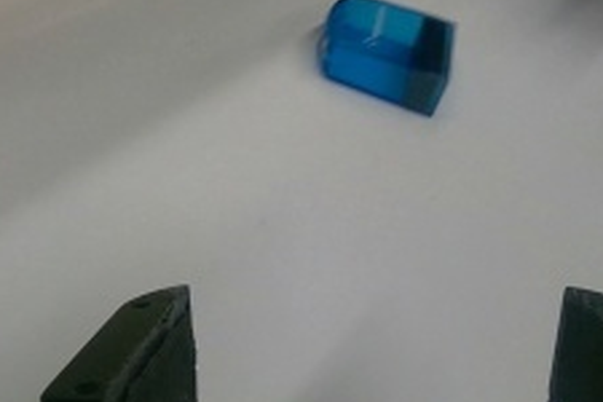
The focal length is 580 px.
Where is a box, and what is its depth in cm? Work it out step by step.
Pixel: (389, 52)
Opposite edges: (322, 30), (449, 72)
Size in pixels = sqrt((449 - 322)**2 + (72 - 30)**2) = 134 px
True size ~ 5.9 cm
Distance = focal length * true size / size in pixels = 580 * 5.9 / 134 = 25.5 cm
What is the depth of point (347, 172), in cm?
23.7
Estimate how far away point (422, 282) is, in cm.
21.5
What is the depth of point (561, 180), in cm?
27.0
